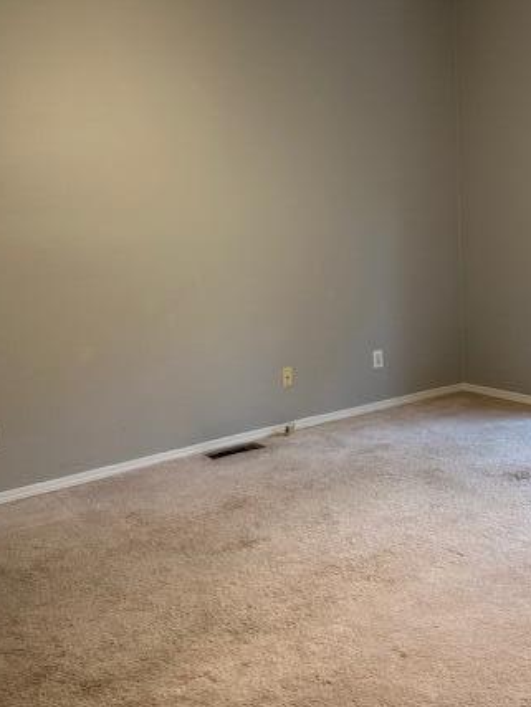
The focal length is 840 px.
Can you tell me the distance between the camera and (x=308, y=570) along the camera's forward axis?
3015mm

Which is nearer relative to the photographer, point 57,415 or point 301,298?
point 57,415

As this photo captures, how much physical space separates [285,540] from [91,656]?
971mm

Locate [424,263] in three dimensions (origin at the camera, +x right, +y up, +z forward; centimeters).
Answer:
(100, 57, 528)

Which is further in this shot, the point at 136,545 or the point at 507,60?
the point at 507,60

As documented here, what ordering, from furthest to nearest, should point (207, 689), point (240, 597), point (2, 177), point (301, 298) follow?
point (301, 298) → point (2, 177) → point (240, 597) → point (207, 689)

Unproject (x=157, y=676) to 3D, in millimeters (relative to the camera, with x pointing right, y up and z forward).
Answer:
(-304, -910, 2408)

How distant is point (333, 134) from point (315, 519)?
233cm

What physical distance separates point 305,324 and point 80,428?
1.44 metres

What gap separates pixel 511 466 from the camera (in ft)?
13.1

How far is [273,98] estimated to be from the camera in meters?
4.48

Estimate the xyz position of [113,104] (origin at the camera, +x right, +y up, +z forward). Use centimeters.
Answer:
(-72, 118, 391)

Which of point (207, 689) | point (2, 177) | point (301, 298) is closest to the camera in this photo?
point (207, 689)

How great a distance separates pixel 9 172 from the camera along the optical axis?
3.67 m

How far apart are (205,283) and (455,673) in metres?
2.47

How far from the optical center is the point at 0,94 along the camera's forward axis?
3606mm

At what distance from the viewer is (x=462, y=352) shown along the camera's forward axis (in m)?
5.52

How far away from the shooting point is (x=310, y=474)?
400 centimetres

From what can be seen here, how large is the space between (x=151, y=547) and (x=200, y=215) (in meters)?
1.77

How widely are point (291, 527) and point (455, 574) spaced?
712mm

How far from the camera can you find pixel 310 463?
4162 millimetres

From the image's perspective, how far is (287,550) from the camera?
3.18m

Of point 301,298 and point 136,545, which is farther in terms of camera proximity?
point 301,298
